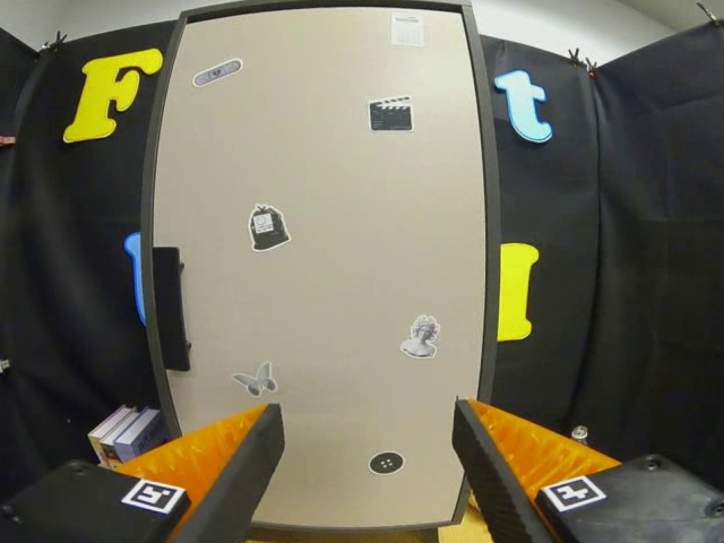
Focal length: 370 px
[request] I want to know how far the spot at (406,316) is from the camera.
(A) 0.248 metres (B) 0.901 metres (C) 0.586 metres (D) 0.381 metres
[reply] (D) 0.381 metres
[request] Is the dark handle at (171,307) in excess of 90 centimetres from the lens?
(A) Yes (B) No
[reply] (B) No
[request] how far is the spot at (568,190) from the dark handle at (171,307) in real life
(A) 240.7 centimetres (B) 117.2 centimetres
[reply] (B) 117.2 centimetres
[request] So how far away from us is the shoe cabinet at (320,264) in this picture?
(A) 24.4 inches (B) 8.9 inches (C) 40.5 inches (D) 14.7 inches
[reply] (D) 14.7 inches
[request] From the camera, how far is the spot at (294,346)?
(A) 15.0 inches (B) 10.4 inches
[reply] (A) 15.0 inches
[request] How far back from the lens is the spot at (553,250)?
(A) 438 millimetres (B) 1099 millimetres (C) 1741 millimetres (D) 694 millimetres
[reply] (B) 1099 millimetres
